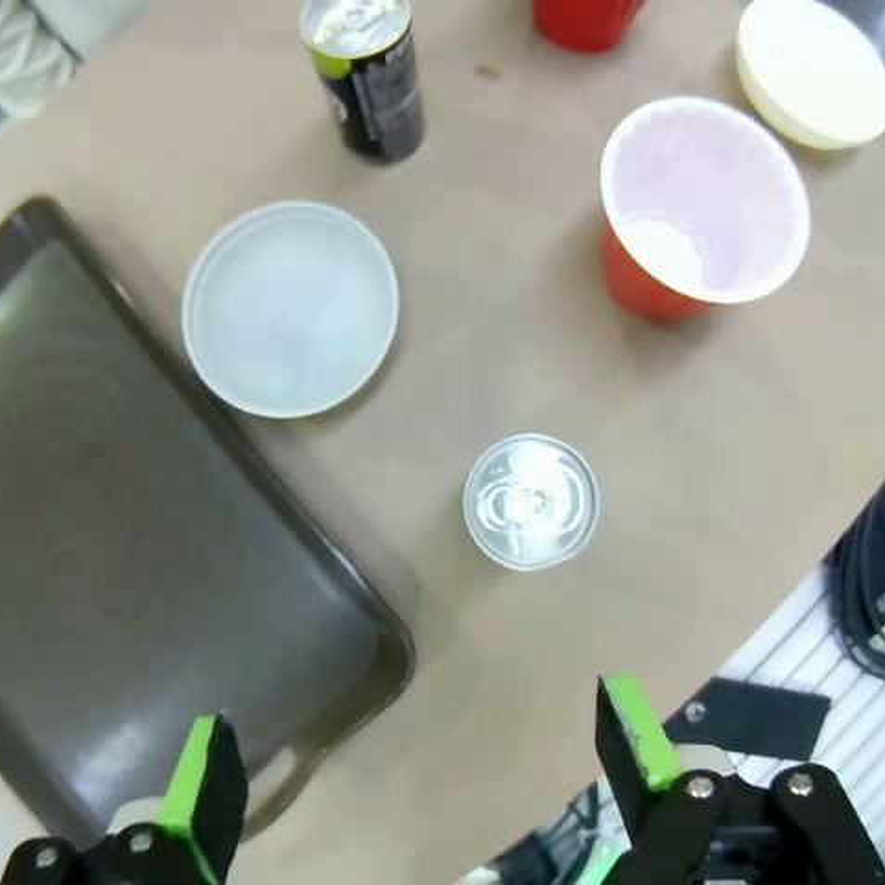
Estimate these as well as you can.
[request] Looking at the white bowl, how wide is it, in cm? Tell me briefly.
[reply] The breadth of the white bowl is about 11.6 cm.
[request] What is the distance between the camera and the slim black can, in cm? Tell me briefly.
[reply] The camera sees the slim black can at a depth of 28.6 cm.
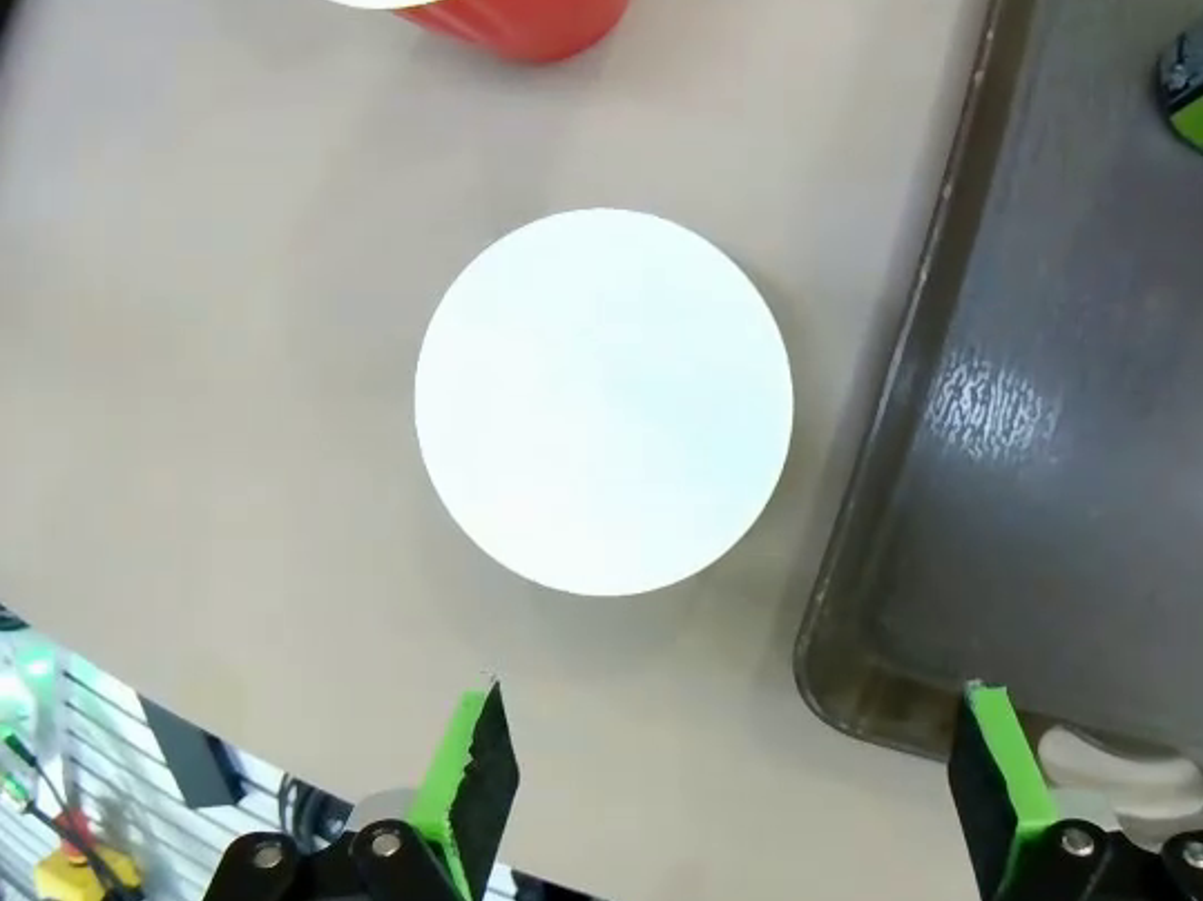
[request] Looking at the loose bowl, how wide is it, in cm? Tell me briefly.
[reply] The breadth of the loose bowl is about 11.3 cm.
[request] What is the distance between the camera and the loose bowl, in cm? Tell me briefly.
[reply] The camera sees the loose bowl at a depth of 22.7 cm.
